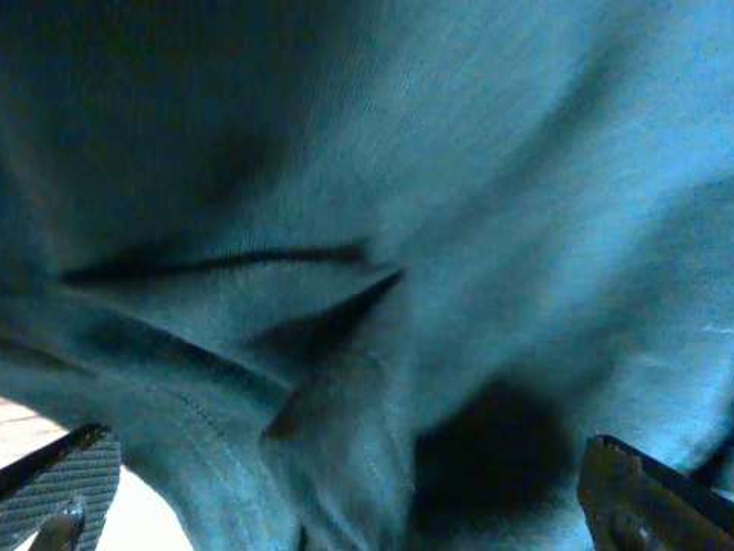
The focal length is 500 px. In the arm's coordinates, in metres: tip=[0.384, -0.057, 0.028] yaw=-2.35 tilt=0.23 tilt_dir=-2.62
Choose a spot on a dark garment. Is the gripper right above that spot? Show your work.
Dark garment: pixel (367, 244)
Where the gripper would land: (319, 344)
Gap right in the picture ≈ 0.012 m
Gap up in the picture ≈ 0.026 m
Picture right, in the arm's axes = (cos(yaw), sin(yaw)) = (cos(-2.35), sin(-2.35)) = (-0.703, -0.711)
Picture up, in the arm's axes = (-sin(yaw), cos(yaw)) = (0.711, -0.703)
Move = gap right · picture right + gap up · picture up = 0.012 · (-0.703, -0.711) + 0.026 · (0.711, -0.703) = (0.010, -0.027) m
Goal = tip + move = (0.384, -0.057) + (0.010, -0.027) = (0.394, -0.084) m
Distance to move = √(0.010² + (-0.027)²) = 0.029 m
Lined up (within 0.02 m)? 0.029 ≥ 0.02, so no
